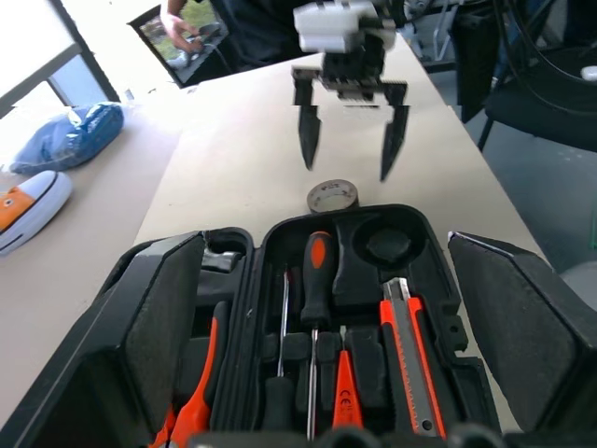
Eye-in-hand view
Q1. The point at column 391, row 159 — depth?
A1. The point at column 391, row 159 has a depth from the camera of 0.335 m.

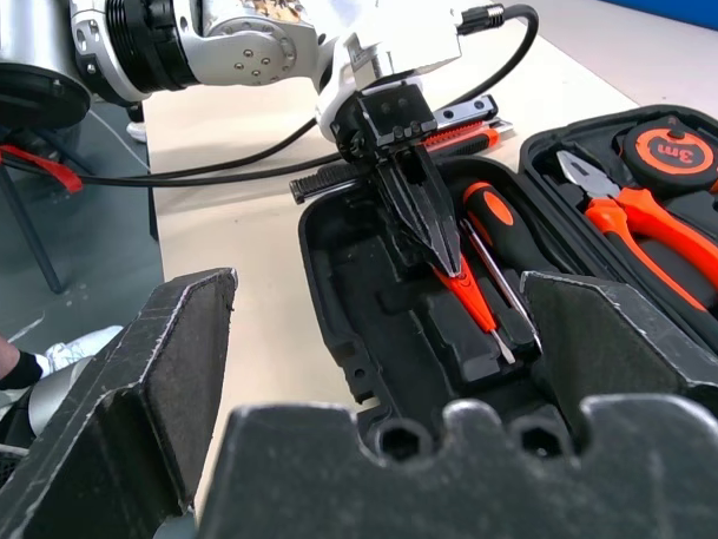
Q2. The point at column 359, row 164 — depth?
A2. The point at column 359, row 164 has a depth from the camera of 0.272 m.

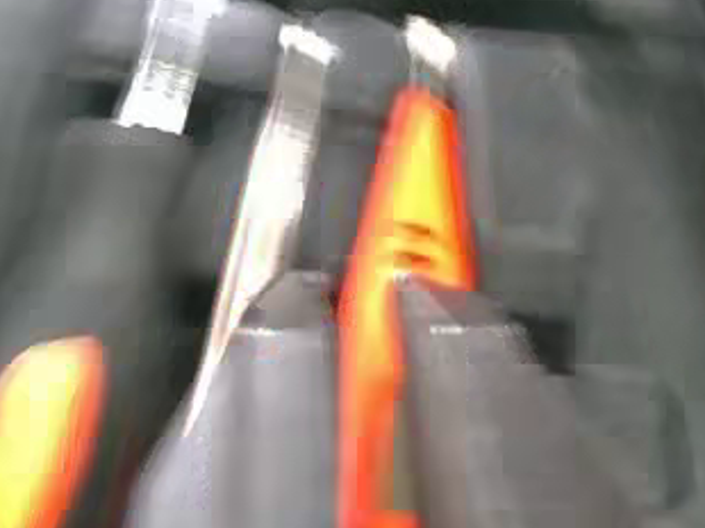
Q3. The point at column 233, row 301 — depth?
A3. The point at column 233, row 301 has a depth from the camera of 0.121 m.

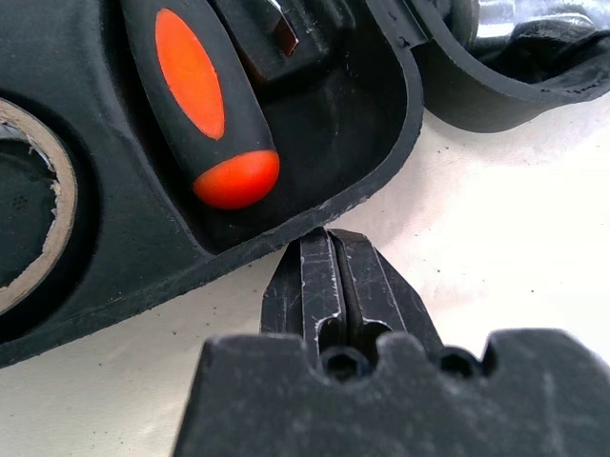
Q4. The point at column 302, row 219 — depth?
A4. The point at column 302, row 219 has a depth from the camera of 0.084 m.

